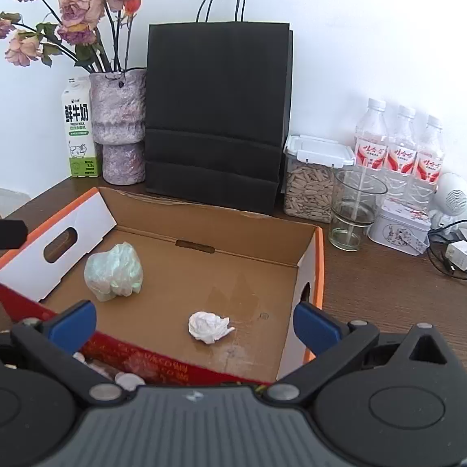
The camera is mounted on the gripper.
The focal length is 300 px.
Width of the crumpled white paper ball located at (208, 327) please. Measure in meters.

~0.046 meters.

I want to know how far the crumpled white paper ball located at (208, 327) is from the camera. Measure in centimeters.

~30.2 centimeters.

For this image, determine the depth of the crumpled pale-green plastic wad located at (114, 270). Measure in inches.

~12.6 inches.

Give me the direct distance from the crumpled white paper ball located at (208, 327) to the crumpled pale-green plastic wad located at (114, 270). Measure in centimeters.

~11.8 centimeters.

